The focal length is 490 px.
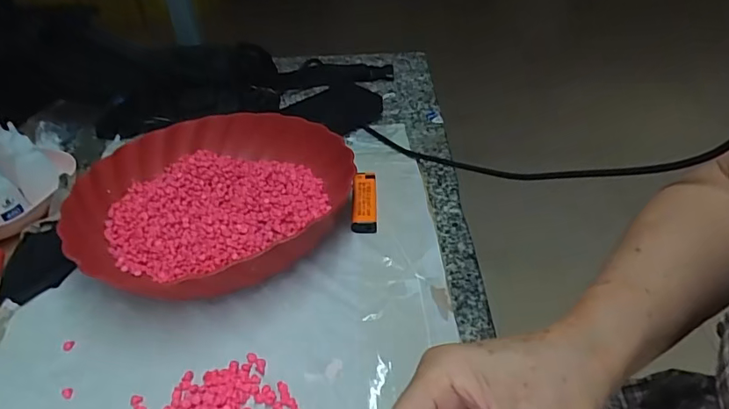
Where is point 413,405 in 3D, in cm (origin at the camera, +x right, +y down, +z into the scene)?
(2.2, 9.0, 21.9)

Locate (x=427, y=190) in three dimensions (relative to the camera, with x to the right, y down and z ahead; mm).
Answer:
(65, -15, 505)

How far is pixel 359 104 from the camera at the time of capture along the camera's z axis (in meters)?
0.652

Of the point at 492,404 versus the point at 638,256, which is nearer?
the point at 492,404

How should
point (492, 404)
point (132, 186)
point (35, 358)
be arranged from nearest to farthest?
1. point (492, 404)
2. point (35, 358)
3. point (132, 186)

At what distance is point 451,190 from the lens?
0.506 meters

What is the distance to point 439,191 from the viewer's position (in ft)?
1.652

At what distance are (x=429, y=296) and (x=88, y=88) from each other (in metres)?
0.474

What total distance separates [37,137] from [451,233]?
0.510 metres

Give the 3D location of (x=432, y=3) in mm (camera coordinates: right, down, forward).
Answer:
(43, -129, 313)

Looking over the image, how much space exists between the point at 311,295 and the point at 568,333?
202 millimetres

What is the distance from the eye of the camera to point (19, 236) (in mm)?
451

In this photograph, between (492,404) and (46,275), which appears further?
(46,275)

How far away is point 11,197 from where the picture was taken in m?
0.464

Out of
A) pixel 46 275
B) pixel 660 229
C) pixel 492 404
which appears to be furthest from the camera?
pixel 46 275

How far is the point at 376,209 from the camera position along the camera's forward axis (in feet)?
1.464

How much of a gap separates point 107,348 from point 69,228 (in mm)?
108

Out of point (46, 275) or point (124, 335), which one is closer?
point (124, 335)

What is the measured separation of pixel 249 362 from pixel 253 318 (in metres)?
0.039

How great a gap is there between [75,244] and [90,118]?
38.6 cm

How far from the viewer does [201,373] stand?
1.097 feet

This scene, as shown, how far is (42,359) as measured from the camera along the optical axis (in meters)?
0.354

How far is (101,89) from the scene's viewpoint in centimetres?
58.0
